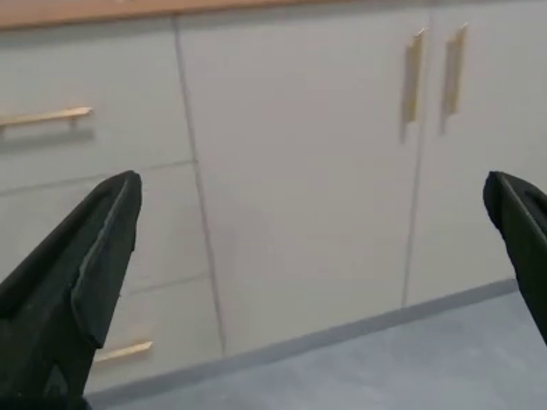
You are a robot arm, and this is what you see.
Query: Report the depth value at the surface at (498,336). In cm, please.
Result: 109.6
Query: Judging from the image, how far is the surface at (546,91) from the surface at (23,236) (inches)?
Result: 41.3
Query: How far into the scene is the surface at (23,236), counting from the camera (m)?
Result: 0.745
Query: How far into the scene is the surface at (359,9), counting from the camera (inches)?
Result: 29.1
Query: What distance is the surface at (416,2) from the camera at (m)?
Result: 0.758
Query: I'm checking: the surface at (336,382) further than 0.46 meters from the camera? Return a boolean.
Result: true
